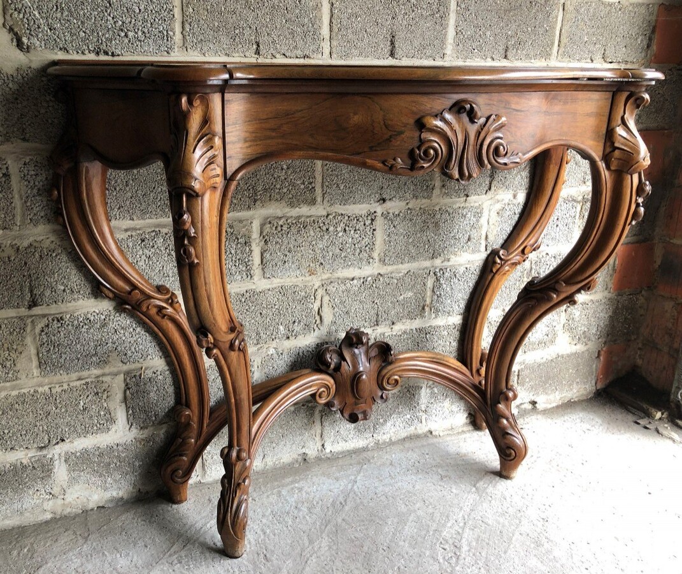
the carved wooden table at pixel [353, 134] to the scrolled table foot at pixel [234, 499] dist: 3 ft
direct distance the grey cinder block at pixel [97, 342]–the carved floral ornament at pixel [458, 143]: 3 ft
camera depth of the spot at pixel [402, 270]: 8 ft
